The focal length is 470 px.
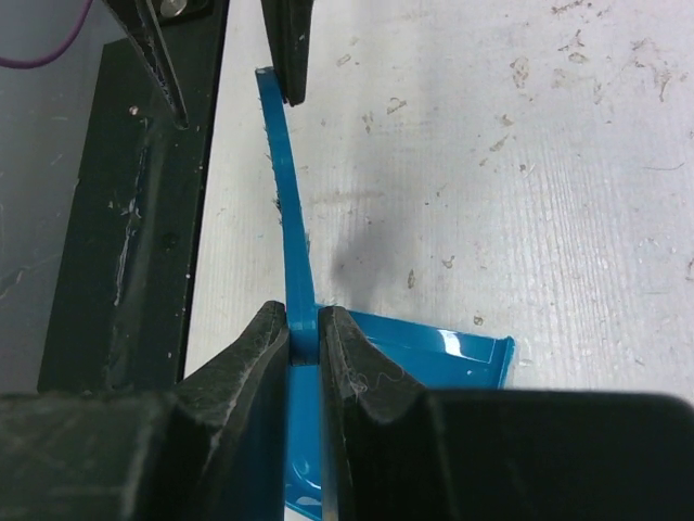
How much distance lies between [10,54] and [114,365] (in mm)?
398

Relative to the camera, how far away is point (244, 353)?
0.10 m

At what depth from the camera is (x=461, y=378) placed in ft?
0.86

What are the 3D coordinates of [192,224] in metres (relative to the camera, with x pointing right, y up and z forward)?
(-0.118, 0.028, 0.352)

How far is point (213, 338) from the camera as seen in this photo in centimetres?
31.8

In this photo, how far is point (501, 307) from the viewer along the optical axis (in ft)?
0.88

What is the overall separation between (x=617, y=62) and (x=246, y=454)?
317 mm

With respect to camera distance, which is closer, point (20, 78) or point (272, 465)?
point (272, 465)

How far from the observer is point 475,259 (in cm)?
27.8

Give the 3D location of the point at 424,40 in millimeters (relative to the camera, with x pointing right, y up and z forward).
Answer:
(54, 153, 330)

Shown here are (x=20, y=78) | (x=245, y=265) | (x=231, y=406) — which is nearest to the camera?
(x=231, y=406)

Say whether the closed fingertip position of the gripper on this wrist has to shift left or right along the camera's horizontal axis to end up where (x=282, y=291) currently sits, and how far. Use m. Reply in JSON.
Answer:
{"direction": "left", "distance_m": 0.029}

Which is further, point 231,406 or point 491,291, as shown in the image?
point 491,291

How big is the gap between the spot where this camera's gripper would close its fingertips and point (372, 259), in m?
0.15

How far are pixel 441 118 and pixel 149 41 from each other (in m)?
0.20

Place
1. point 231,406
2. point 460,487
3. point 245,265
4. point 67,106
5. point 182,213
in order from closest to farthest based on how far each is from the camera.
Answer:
point 460,487, point 231,406, point 245,265, point 182,213, point 67,106

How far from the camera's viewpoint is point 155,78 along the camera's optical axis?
0.16 m

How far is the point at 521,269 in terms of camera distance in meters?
0.27

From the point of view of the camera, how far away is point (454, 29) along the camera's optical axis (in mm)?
325

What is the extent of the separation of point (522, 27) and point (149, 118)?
0.30 meters

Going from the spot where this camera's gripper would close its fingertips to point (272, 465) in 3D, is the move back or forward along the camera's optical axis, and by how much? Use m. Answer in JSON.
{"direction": "back", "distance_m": 0.065}

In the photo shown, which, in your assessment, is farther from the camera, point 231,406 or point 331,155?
point 331,155

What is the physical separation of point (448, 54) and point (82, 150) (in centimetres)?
32.3

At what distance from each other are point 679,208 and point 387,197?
0.510ft

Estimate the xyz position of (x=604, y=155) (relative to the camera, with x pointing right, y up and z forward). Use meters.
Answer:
(0.144, 0.059, 0.272)

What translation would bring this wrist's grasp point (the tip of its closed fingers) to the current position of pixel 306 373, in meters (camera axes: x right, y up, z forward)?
(-0.011, -0.051, 0.138)

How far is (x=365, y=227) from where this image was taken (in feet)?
1.00
